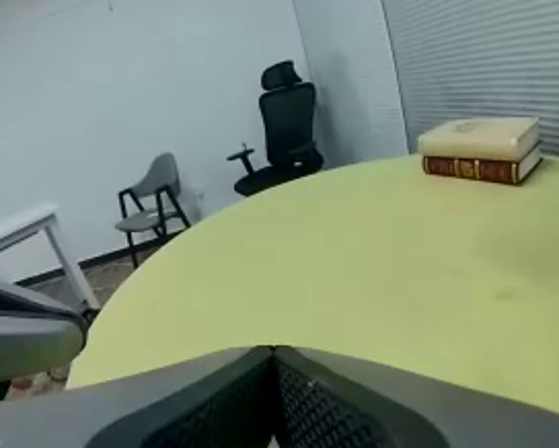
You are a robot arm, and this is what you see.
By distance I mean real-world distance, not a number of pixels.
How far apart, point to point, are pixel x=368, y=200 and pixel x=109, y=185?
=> about 7.7 feet
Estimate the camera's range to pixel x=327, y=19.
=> about 5.2 feet
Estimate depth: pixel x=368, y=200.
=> about 2.1 feet
